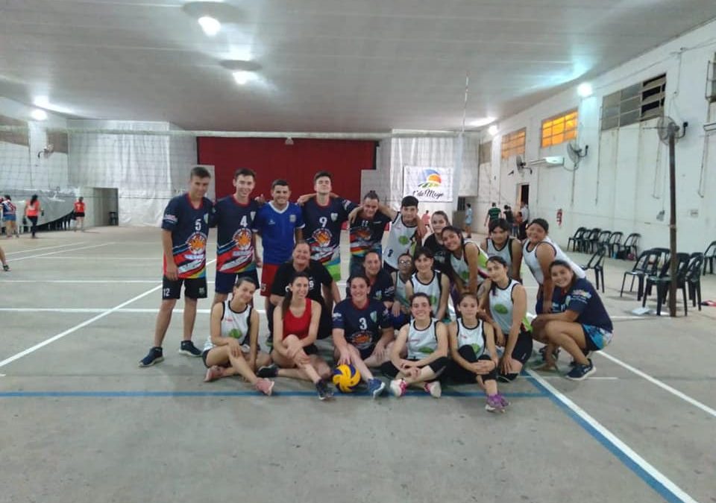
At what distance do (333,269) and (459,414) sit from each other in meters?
1.94

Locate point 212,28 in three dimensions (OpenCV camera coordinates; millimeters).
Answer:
(-3024, -4624, 9617)

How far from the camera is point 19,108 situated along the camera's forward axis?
1712 cm

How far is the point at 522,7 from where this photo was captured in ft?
27.7

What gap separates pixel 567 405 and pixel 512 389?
40 cm

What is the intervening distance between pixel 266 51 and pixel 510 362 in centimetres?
1010

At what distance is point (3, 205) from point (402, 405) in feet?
52.5

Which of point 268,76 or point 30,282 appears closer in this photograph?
point 30,282

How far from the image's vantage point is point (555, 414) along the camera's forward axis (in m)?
3.02

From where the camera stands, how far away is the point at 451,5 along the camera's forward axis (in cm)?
845

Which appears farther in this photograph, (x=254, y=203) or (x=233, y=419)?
(x=254, y=203)

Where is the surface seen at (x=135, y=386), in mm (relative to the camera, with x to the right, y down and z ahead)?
(-1626, 986, 3387)

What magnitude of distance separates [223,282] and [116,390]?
120 centimetres

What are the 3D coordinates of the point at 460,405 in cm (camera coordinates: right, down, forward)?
(69, 105, 314)

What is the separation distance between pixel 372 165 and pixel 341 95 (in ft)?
24.5

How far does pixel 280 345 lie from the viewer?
3.54 m

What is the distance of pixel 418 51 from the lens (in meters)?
10.8

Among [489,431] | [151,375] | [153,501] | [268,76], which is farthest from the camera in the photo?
[268,76]

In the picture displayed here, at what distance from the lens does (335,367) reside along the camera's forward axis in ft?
12.4

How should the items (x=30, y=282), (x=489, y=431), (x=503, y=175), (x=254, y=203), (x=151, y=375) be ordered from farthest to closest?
(x=503, y=175) > (x=30, y=282) > (x=254, y=203) > (x=151, y=375) > (x=489, y=431)

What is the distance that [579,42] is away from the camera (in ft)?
33.6

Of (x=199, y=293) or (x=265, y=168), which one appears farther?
(x=265, y=168)

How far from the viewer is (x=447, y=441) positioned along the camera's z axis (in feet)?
8.73
